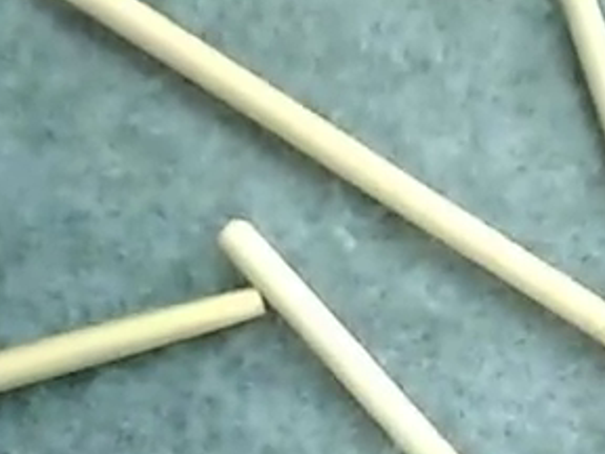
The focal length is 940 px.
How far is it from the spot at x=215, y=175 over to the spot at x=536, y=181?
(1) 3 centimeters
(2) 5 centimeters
2
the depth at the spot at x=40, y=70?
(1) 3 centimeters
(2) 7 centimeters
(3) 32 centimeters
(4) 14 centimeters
4
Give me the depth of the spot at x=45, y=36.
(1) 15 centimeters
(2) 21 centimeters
1
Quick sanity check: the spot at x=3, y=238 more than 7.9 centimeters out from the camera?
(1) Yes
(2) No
1
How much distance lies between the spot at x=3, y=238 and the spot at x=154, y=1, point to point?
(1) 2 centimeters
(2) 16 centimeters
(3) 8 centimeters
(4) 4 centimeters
4
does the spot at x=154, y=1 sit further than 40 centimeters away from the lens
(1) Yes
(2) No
2
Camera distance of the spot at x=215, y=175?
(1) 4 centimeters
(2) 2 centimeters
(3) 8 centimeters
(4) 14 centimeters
4
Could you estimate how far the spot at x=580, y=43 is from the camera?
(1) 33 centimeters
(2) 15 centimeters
2
